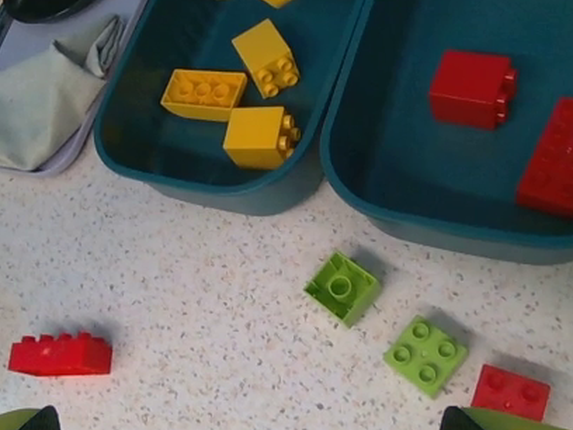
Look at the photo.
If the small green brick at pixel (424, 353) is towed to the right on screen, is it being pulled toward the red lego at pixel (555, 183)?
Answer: yes
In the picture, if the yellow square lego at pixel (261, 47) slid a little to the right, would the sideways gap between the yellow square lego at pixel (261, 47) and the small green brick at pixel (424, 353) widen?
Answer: no
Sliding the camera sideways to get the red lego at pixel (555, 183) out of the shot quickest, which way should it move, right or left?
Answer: left
